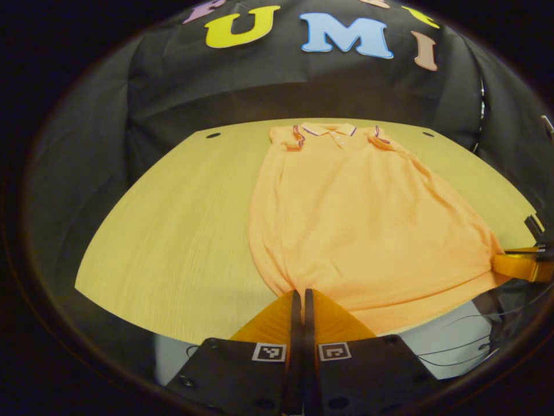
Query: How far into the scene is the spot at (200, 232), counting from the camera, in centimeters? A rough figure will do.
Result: 24 cm
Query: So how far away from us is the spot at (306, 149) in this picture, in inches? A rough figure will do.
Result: 16 in
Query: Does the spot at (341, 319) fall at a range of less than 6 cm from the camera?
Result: No
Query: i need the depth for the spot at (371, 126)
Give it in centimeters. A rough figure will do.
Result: 58 cm
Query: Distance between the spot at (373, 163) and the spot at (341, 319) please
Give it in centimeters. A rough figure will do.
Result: 34 cm
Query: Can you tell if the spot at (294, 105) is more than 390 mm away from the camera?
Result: Yes
